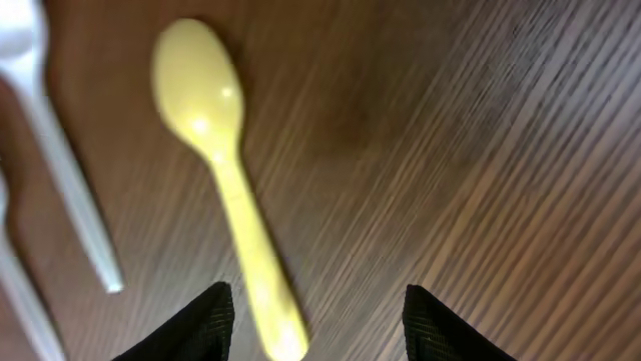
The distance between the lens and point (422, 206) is 5 in.
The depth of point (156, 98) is 5 in.
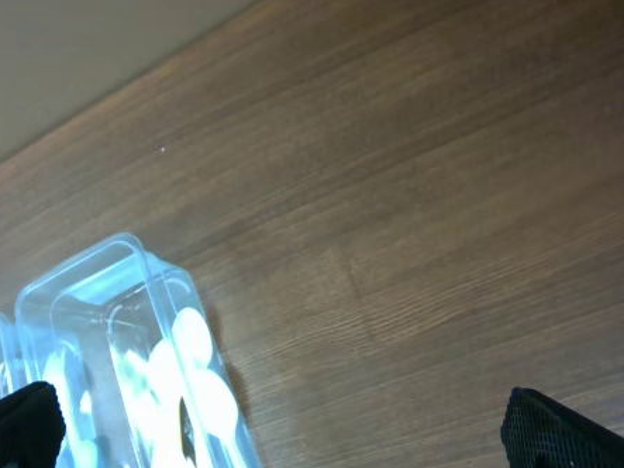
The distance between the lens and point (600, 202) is 15 in.
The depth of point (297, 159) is 18 in.
